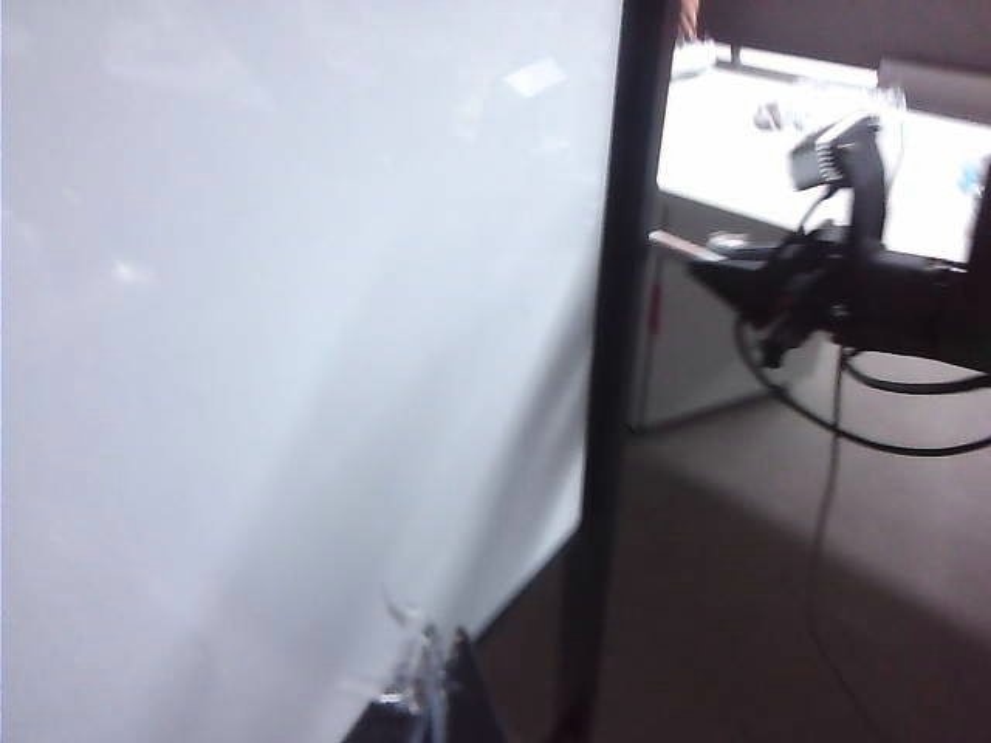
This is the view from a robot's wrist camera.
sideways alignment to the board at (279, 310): left by 7.6 centimetres
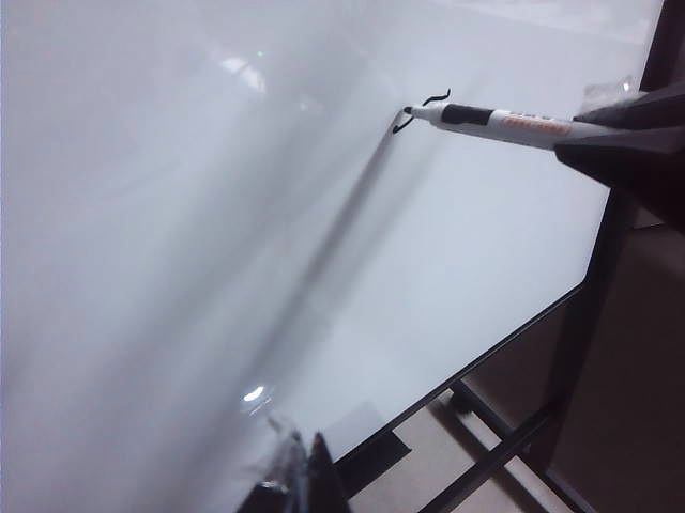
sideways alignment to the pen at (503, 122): right by 8.3 centimetres
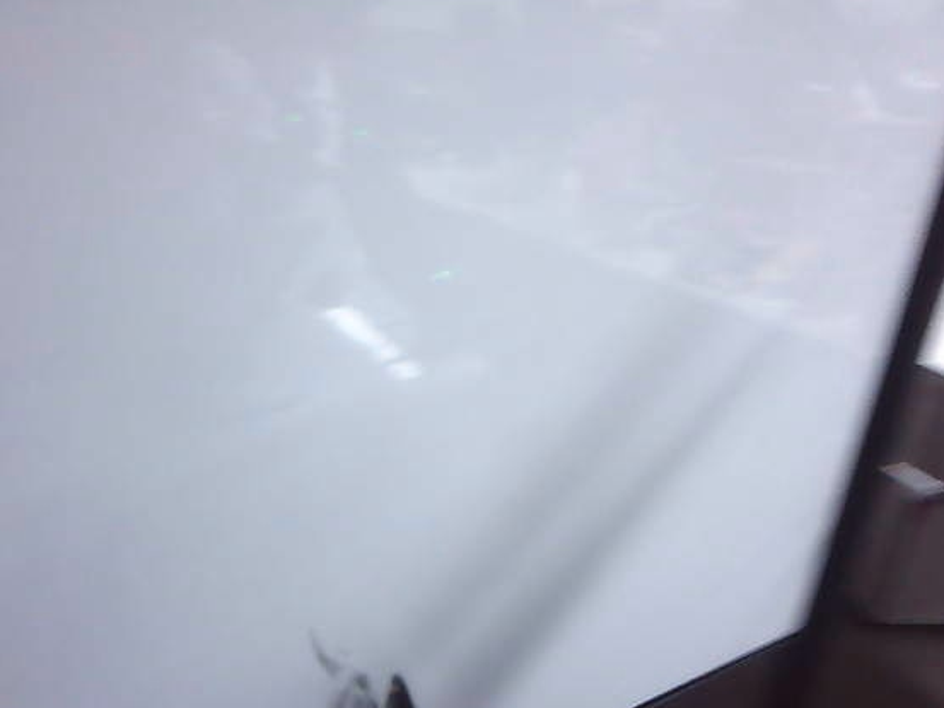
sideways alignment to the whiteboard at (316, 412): left by 6.2 centimetres
